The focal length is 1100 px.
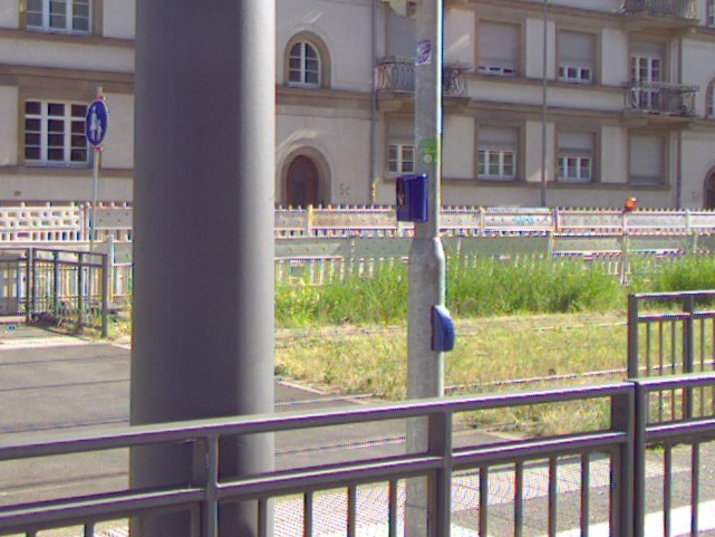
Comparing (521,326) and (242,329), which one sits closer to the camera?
(242,329)

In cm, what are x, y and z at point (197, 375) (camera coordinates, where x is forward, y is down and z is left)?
(955, 90, 140)

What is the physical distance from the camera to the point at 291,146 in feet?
101

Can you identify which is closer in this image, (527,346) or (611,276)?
(527,346)

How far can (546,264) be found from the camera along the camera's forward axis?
1878 centimetres

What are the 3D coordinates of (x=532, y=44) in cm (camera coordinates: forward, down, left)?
(3677, -698, -550)

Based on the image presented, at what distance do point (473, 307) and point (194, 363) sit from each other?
22.0ft

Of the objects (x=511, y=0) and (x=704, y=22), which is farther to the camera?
(x=704, y=22)

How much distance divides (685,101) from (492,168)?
9647mm

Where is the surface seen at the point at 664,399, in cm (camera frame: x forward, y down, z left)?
(831, 87, -209)

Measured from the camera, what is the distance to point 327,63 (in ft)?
103

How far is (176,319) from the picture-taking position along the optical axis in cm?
1232

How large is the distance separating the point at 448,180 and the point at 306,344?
2344 centimetres

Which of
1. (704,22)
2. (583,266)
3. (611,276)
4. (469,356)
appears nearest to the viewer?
(469,356)

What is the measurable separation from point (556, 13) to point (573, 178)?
17.1 feet

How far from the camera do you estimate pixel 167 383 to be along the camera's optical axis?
891 centimetres

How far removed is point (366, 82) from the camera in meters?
32.2

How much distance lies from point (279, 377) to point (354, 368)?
720 mm

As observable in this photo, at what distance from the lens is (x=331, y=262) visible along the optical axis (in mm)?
17519

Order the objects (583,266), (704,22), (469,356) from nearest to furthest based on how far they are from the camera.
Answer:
(469,356) → (583,266) → (704,22)

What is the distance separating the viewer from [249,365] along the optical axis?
10.1m

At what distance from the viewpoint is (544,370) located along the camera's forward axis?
10390 millimetres

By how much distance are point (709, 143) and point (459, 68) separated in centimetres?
1290
